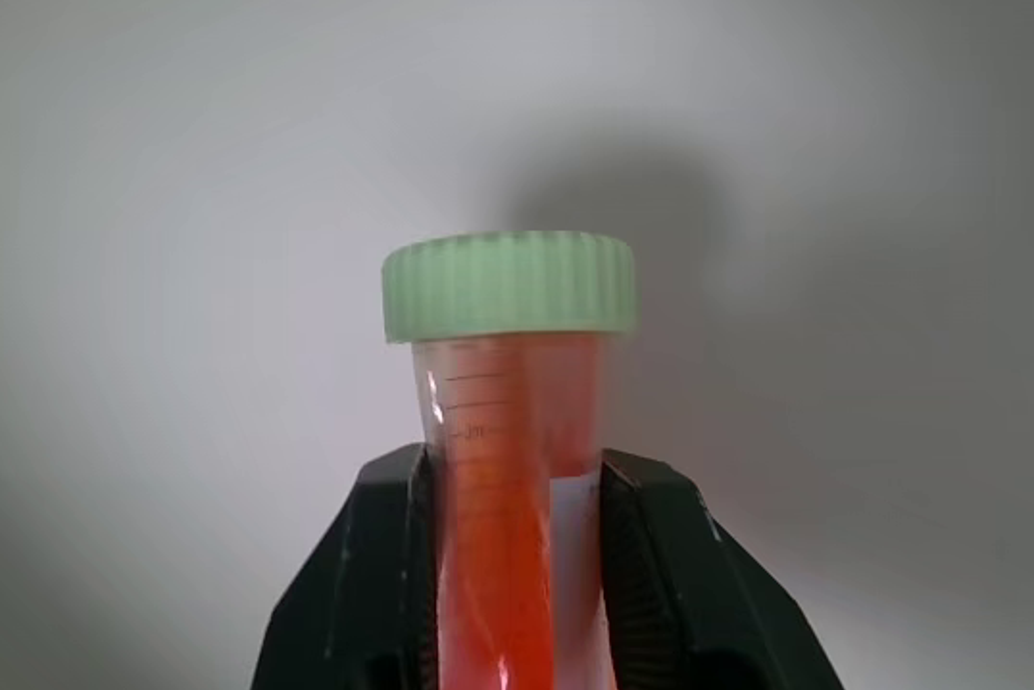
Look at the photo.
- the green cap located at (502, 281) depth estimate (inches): 3.3
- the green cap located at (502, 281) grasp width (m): 0.011
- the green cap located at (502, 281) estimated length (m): 0.030
